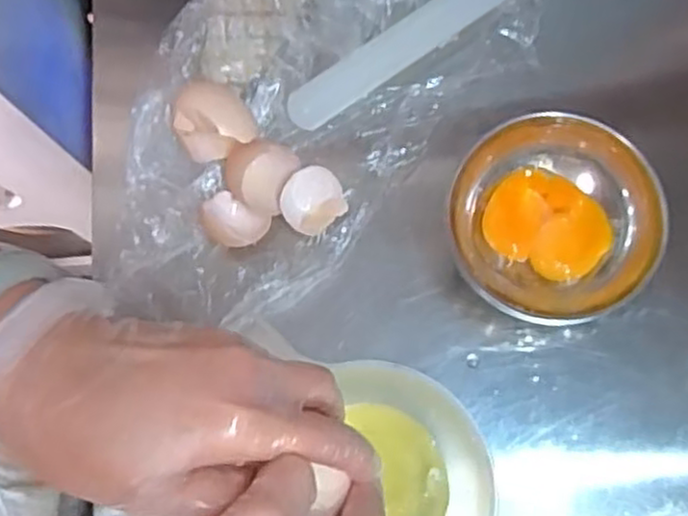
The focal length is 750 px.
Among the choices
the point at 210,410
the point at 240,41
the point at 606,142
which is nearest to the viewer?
the point at 210,410

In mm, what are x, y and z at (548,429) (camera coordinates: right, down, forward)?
(118, 99, 425)

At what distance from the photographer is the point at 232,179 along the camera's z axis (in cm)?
45.3

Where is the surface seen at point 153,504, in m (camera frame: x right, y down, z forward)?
(-0.067, 0.086, 0.264)

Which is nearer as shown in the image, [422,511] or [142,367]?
[142,367]

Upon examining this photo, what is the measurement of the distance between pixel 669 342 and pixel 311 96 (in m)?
0.262

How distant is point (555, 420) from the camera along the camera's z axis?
42.6 centimetres

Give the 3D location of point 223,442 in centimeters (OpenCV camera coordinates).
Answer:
(-4.2, 6.4, 26.2)

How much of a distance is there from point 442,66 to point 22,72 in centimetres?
39.4

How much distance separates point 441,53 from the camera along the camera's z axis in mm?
478

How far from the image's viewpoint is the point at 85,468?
25.9cm

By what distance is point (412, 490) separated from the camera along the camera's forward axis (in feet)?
1.333

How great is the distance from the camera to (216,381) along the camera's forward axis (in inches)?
10.47

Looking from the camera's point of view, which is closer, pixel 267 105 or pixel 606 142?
pixel 606 142

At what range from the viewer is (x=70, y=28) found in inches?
29.56

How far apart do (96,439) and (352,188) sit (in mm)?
247

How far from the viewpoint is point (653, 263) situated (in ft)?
1.264

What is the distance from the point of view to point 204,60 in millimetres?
454

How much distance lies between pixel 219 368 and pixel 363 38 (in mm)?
282

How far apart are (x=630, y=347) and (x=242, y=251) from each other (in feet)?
0.786

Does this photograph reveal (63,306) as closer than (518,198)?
Yes

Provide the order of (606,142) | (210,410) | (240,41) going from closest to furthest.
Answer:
1. (210,410)
2. (606,142)
3. (240,41)

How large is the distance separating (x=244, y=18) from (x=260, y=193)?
4.16 inches
